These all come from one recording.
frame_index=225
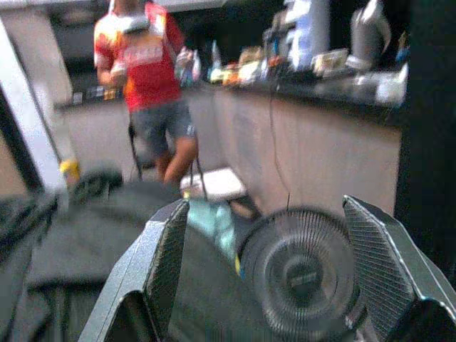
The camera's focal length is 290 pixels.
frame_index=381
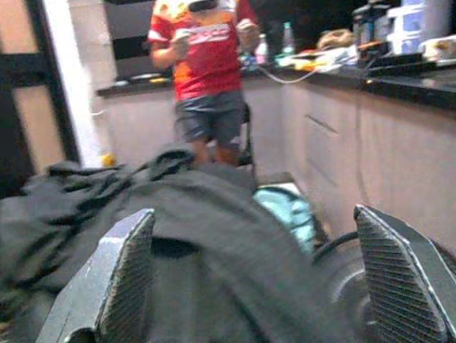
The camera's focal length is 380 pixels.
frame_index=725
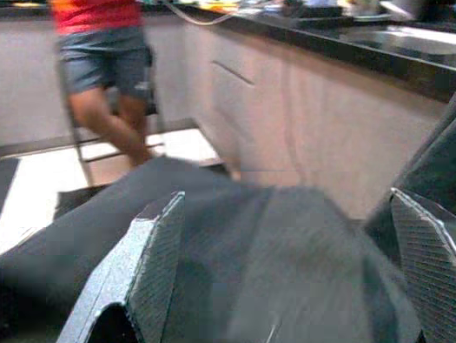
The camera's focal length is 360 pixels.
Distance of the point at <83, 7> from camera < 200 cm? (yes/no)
Yes
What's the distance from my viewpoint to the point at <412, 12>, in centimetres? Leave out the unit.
100.4
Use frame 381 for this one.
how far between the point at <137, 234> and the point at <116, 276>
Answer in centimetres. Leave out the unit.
1.8
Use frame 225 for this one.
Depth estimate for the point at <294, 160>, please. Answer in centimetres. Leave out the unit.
112.7
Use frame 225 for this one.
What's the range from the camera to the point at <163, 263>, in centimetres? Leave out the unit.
8.0
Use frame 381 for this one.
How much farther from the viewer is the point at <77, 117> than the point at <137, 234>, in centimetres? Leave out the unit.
108.0
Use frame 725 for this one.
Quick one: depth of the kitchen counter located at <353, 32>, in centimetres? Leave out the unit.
90.1
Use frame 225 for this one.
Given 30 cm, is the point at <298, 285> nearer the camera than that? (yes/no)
No
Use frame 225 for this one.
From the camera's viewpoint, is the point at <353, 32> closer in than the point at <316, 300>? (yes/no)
No
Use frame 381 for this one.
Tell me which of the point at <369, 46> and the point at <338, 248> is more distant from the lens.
point at <369, 46>
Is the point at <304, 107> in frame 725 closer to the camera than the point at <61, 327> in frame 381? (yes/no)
No
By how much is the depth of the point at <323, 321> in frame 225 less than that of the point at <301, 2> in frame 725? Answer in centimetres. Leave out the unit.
42.0
